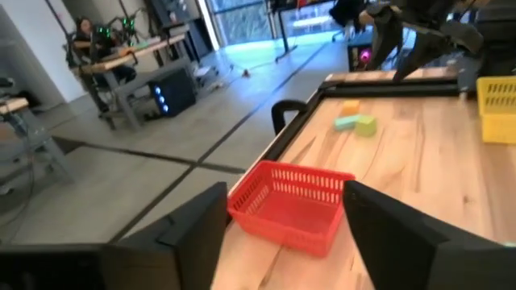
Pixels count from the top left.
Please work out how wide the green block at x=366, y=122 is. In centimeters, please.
About 3.9cm across.
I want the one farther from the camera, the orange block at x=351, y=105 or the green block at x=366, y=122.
The orange block is the more distant one.
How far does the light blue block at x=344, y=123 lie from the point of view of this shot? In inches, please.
Approximately 21.8in.
